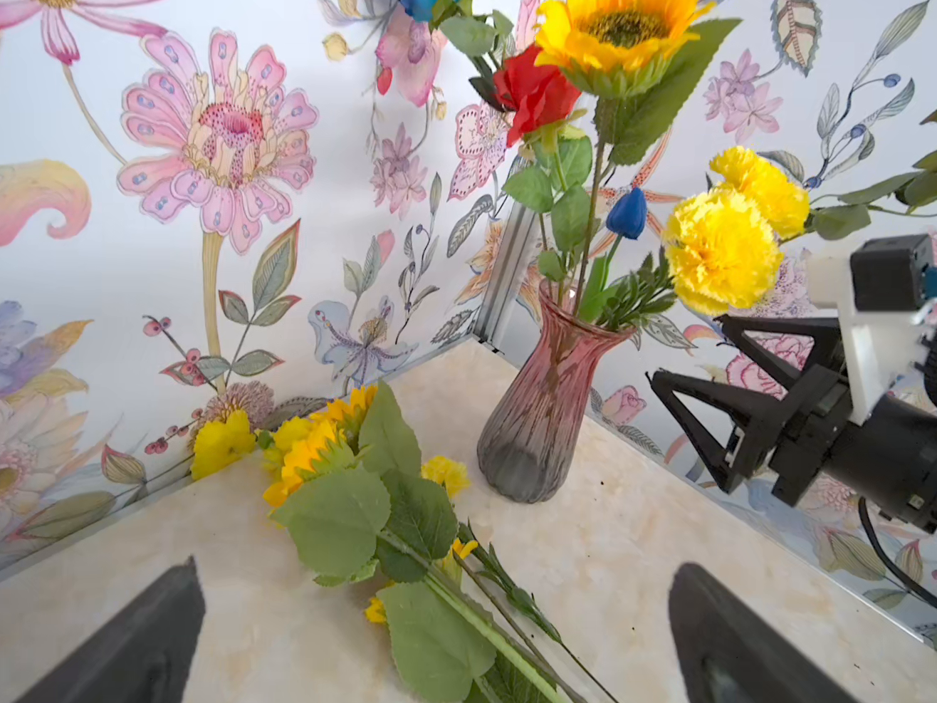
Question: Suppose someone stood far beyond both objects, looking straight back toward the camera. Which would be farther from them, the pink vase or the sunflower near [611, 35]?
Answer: The sunflower.

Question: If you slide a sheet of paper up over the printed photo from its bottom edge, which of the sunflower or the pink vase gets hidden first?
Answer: The pink vase.

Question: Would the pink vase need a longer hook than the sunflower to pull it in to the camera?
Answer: Yes.

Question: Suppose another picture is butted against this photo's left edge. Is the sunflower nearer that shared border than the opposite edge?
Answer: No.

